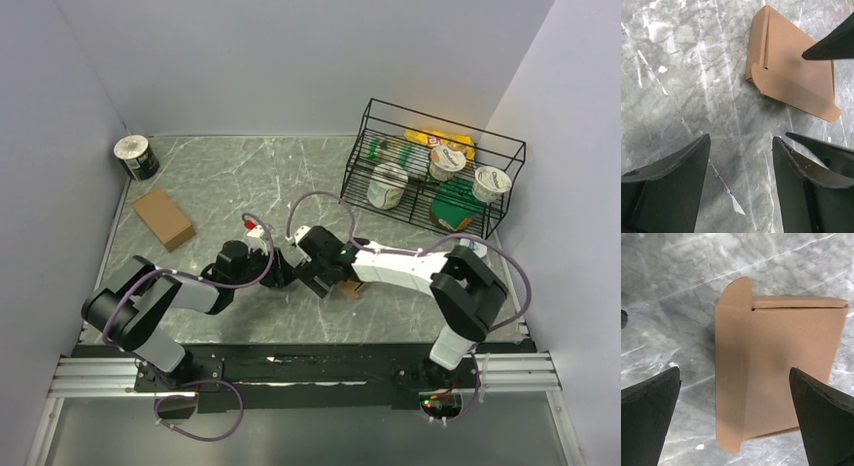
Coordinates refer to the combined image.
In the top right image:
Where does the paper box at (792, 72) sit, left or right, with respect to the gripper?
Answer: Right
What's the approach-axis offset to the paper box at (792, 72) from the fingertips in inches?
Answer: 4 in
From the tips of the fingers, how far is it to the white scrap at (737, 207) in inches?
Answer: 3 in
